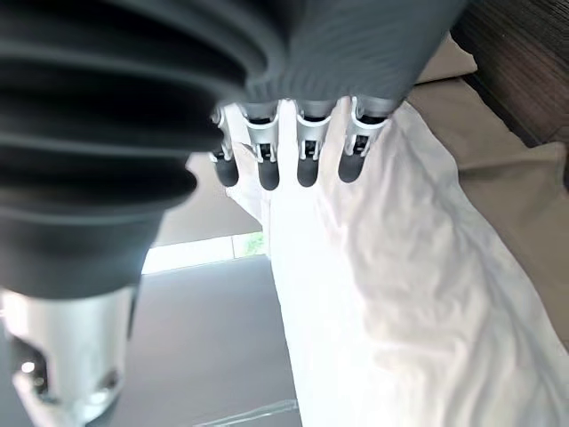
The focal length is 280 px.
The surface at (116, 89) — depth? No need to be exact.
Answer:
5 cm
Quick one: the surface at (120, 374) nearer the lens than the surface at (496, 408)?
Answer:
yes
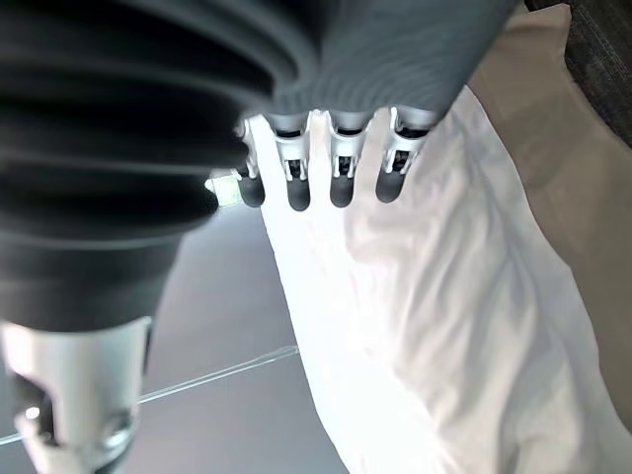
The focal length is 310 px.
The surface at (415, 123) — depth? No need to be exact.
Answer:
12 cm
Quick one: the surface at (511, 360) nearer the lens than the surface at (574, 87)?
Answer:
yes
